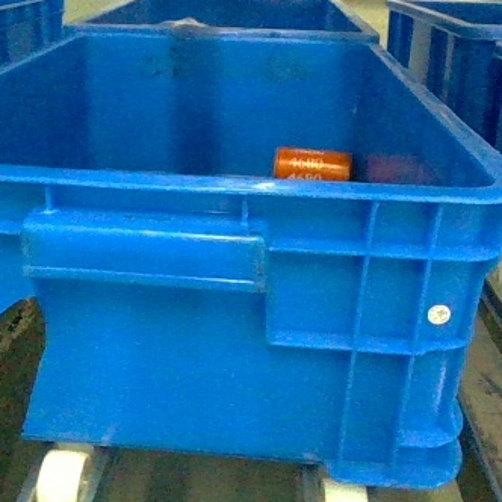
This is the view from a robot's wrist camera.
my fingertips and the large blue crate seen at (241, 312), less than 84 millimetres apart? no
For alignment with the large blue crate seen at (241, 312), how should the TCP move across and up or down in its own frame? right: 1 millimetre; down: 125 millimetres
